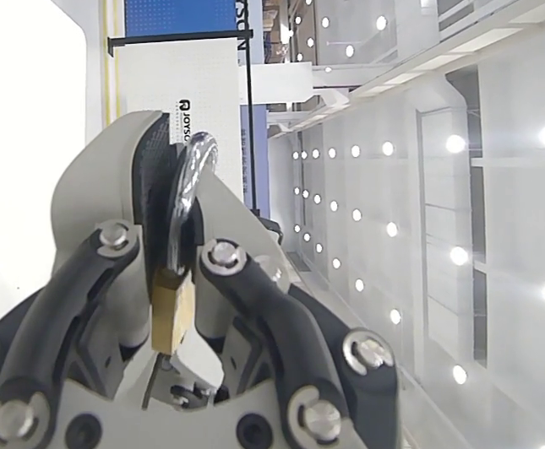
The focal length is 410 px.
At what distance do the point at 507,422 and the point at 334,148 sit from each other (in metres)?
4.891

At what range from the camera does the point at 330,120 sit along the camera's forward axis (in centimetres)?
831.2

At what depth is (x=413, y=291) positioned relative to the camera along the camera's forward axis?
726.7cm

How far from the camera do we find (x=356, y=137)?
7.799 m

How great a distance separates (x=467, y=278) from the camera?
21.117 ft

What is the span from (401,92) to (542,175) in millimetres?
2429

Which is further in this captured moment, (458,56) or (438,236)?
(438,236)

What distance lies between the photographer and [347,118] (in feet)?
25.874

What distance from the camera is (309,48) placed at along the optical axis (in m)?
7.682

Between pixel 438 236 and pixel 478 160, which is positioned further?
pixel 438 236

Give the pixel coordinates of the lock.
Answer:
(171, 311)

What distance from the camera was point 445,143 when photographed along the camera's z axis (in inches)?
249.81

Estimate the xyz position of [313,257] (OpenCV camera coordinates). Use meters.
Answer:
(0.812, 0.653, 8.844)

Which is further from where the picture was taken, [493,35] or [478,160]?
[478,160]

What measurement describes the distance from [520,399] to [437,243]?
7.036 ft

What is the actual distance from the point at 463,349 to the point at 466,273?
106.9 centimetres

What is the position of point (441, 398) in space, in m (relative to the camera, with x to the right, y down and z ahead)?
(2.429, 2.528, 6.954)

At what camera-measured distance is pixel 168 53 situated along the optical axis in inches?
124.40
